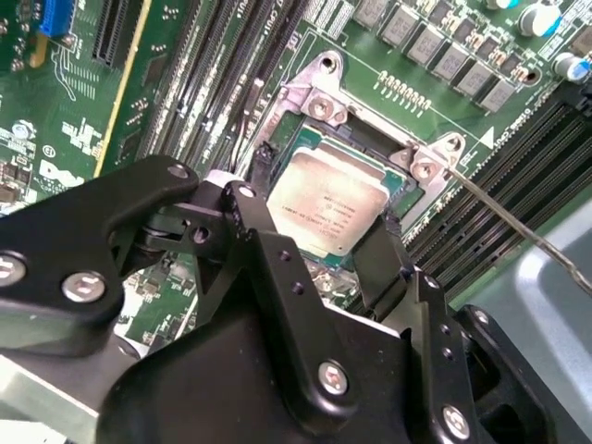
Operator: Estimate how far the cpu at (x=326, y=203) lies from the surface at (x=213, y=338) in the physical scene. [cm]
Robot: 8.9 centimetres
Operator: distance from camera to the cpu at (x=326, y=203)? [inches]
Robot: 5.8 inches
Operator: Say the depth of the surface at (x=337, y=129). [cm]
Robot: 13.6 centimetres
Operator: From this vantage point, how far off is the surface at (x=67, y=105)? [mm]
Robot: 140 millimetres
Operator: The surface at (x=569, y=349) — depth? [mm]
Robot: 132 millimetres
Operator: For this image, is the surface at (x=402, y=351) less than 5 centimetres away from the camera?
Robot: Nope
